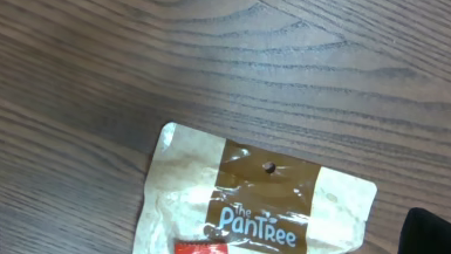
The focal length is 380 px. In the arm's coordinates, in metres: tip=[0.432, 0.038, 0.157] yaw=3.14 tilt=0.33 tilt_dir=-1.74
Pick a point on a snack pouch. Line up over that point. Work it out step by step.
Snack pouch: pixel (247, 205)
Spot straight below the gripper: (178, 115)
Error right in the picture ≈ 0.045 m
Error up in the picture ≈ -0.057 m
Picture right, in the arm's axes = (cos(yaw), sin(yaw)) = (cos(3.14), sin(3.14)) = (-1.000, 0.002)
Picture up, in the arm's axes = (-sin(yaw), cos(yaw)) = (-0.002, -1.000)
Move = error right × picture right + error up × picture up = 0.045 × (-1.000, 0.002) + (-0.057) × (-0.002, -1.000) = (-0.045, 0.057) m
New position = tip + move = (0.432, 0.038) + (-0.045, 0.057) = (0.387, 0.095) m
Distance to move = √((-0.045)² + 0.057²) = 0.073 m
Lined up before moving (within 0.02 m)? 0.073 ≥ 0.02, so no
